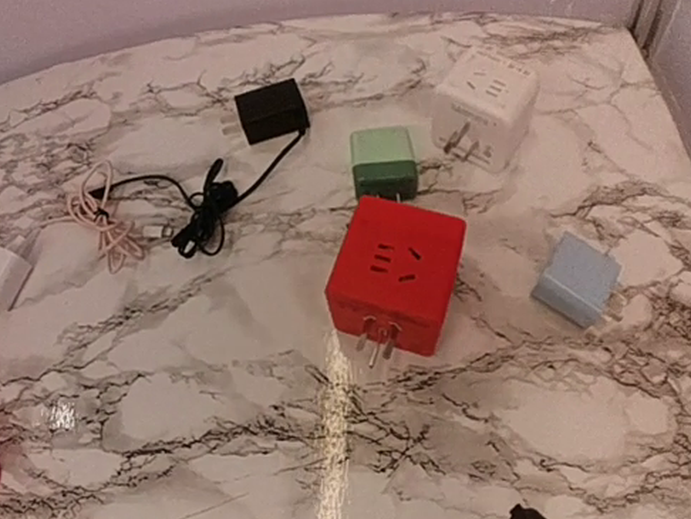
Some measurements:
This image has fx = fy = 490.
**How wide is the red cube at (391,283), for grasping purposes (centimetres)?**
5.8 cm.

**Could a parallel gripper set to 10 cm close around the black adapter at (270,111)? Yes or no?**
Yes.

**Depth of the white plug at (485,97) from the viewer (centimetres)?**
26.4 cm.

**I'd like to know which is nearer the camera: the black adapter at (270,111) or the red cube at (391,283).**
The red cube.

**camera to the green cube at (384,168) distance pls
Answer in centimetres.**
29.5 cm.

